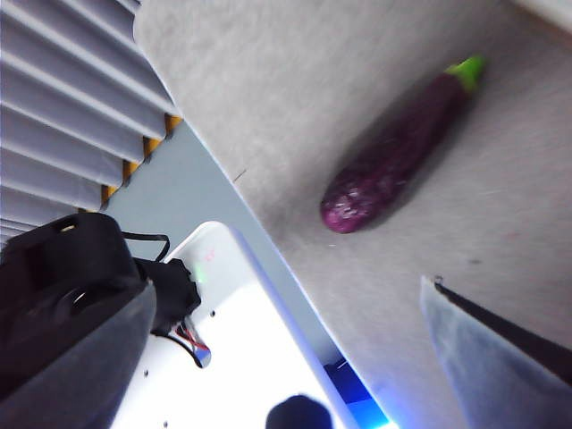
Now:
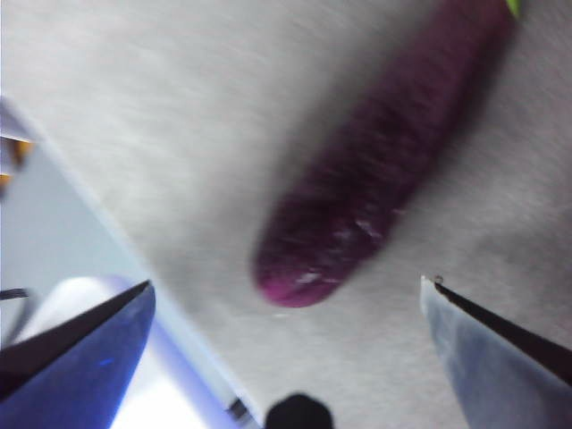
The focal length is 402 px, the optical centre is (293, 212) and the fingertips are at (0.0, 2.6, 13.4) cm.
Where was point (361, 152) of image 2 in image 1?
[383, 148]
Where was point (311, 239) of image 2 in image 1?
[354, 189]
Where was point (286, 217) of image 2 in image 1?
[341, 178]
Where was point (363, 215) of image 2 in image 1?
[382, 179]
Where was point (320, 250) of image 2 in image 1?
[358, 196]
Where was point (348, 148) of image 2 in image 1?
[377, 146]
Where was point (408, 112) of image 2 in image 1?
[410, 131]
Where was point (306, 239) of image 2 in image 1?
[351, 190]
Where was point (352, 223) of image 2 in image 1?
[377, 183]
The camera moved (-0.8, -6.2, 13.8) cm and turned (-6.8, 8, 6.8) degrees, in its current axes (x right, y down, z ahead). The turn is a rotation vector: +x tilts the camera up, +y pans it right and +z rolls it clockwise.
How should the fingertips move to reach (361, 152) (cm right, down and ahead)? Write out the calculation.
In image 1: (383, 148)
Lens distortion: small
With the camera's turn undone = (383, 148) rotated by (6.8, -8, -6.8) degrees = (316, 93)
Parallax in y = 93 - 152 = -59 px
Pixels from centre = 93 - 212 = -119 px
Depth = (focal length * move down - pixels from centre * move ahead) / parallax = (402 * (-6.2) - (-119) * 13.8) / (-59) = (-2492.4 - (-1642.2)) / (-59) = -850.2 / (-59) = 14.4 cm
Right of the camera = (x - centre x) * depth / focal length = (361 - 293) * 14.4 / 402 = 2.4 cm
Down from the camera = (y - centre y) * depth / focal length = (152 - 212) * 14.4 / 402 = -2.1 cm
From the fingertips = (right, down, depth) - fingertips = (2.4, -2.1, 14.4) - (0.0, 2.6, 13.4) = (2.4, -4.7, 1.0) cm
If I closed now, would that point be between the fingertips? no
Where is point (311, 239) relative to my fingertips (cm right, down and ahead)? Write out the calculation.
In image 1: (354, 189)
Lens distortion: small
With the camera's turn undone = (354, 189) rotated by (6.8, -8, -6.8) degrees = (292, 137)
Parallax in y = 137 - 239 = -102 px
Pixels from centre = 137 - 212 = -75 px
Depth = (focal length * move down - pixels from centre * move ahead) / parallax = (402 * (-6.2) - (-75) * 13.8) / (-102) = (-2492.4 - (-1035)) / (-102) = -1457.4 / (-102) = 14.3 cm
Right of the camera = (x - centre x) * depth / focal length = (311 - 293) * 14.3 / 402 = 0.6 cm
Down from the camera = (y - centre y) * depth / focal length = (239 - 212) * 14.3 / 402 = 1.0 cm
From the fingertips = (right, down, depth) - fingertips = (0.6, 1.0, 14.3) - (0.0, 2.6, 13.4) = (0.6, -1.6, 0.9) cm
If I closed now, would that point be between the fingertips? maybe
